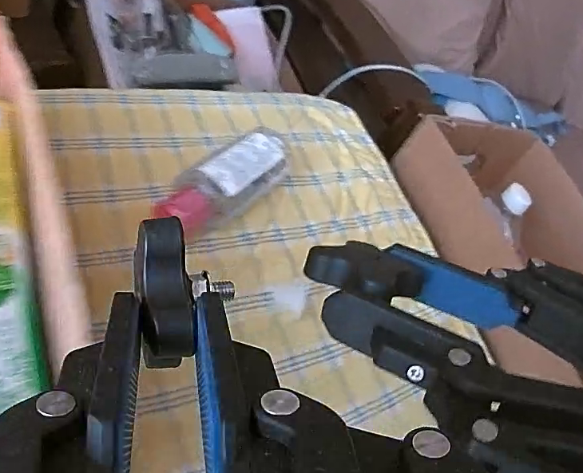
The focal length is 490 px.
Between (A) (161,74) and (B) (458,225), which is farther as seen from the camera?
(A) (161,74)

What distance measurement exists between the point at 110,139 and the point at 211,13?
0.55 metres

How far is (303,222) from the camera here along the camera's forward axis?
382 mm

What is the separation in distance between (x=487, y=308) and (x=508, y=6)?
4.659 ft

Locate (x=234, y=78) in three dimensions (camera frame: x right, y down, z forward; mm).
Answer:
(-75, -221, 664)

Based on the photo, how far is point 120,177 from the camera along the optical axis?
32.3cm

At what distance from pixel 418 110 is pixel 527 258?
25.0 cm

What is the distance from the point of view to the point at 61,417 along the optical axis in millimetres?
73

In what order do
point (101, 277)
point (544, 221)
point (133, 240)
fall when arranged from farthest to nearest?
point (544, 221)
point (133, 240)
point (101, 277)

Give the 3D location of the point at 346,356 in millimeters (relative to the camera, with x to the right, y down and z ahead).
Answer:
(40, 81, 329)

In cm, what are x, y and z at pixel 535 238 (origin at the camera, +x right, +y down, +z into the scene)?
(33.7, 1.1, 61.5)

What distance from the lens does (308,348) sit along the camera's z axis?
12.53 inches

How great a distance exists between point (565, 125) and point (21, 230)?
1.82 meters

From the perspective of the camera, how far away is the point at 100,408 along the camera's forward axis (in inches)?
3.02

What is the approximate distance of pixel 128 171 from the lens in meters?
0.33

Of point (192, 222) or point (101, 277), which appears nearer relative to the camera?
point (101, 277)

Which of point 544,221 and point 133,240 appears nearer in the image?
point 133,240

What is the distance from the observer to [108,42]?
0.60m

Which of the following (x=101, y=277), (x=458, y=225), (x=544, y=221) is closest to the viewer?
(x=101, y=277)

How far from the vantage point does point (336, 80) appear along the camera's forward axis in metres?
0.69

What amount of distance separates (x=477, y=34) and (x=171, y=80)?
0.92m

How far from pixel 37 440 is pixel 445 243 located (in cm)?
42.8

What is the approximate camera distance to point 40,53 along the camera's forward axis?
23.75 inches
